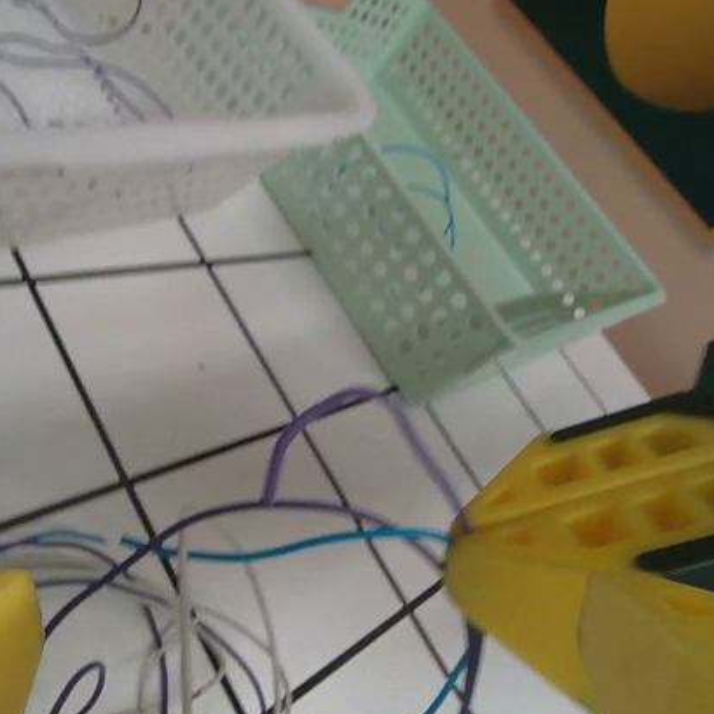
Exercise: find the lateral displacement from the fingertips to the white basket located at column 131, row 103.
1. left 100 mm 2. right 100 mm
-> 1
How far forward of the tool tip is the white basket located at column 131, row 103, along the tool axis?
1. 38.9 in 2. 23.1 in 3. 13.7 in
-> 3
